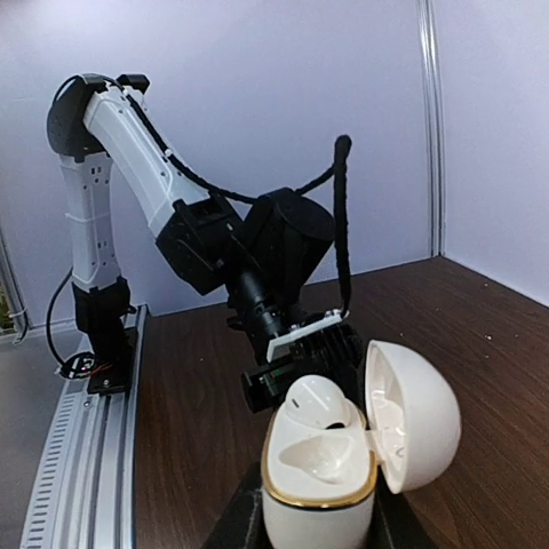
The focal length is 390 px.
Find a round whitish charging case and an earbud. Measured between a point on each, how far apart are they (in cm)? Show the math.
Round whitish charging case: pixel (318, 469), depth ≈ 7.0 cm
Earbud: pixel (316, 403), depth ≈ 8.8 cm
Offset across the image ≈ 0.8 cm
Depth offset = 8.8 - 7.0 = 1.8 cm
Total distance = sqrt(offset across the image^2 + depth offset^2) = sqrt(0.8^2 + 1.8^2) = 2.0 cm
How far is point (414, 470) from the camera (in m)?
0.065
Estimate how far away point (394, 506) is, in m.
0.070
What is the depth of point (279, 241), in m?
0.305
